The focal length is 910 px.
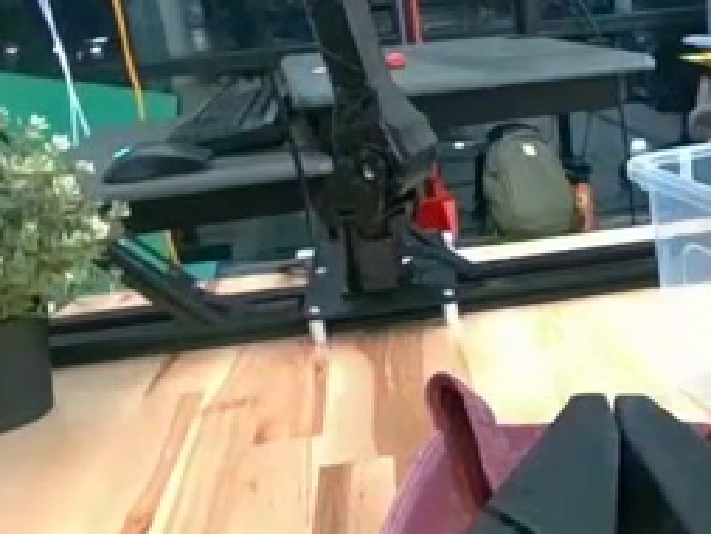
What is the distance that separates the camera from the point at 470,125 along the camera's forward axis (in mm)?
1104

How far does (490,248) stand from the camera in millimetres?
883

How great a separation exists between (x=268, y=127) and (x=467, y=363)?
693 millimetres

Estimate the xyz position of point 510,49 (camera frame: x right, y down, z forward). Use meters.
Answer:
(0.243, -0.341, 1.405)

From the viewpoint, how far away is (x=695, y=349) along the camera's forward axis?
55.3cm

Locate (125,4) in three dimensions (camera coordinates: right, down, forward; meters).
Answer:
(-0.807, -0.952, 3.513)

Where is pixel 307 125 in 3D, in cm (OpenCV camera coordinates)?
(-5.4, -18.1, 119.2)

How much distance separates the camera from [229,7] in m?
3.52

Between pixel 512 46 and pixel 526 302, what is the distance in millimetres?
752

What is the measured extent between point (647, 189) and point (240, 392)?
319 mm

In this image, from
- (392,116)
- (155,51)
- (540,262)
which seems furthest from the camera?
(155,51)

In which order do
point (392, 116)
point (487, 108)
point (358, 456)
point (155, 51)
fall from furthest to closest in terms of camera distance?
point (155, 51) → point (487, 108) → point (392, 116) → point (358, 456)

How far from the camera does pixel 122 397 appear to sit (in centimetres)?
69.1

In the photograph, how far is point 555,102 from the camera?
1.11 meters

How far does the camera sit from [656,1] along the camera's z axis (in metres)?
3.33

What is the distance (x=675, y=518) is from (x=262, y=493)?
18.50 inches

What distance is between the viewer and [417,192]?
29.68 inches

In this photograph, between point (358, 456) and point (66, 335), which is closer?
point (358, 456)

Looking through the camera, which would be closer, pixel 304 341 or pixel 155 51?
pixel 304 341

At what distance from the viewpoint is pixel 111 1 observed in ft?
11.50

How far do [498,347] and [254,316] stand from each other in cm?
20.6

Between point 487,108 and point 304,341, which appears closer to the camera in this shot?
point 304,341

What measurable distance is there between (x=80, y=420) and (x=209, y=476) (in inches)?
5.94
